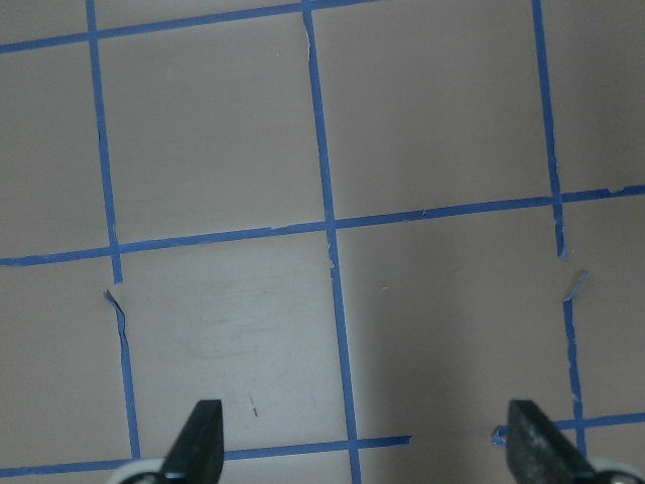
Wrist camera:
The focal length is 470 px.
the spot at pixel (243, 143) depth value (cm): 50.7
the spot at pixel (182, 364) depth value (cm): 51.3
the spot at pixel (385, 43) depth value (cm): 49.9
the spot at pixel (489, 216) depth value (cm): 49.5
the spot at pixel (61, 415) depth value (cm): 51.9
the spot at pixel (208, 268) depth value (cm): 51.0
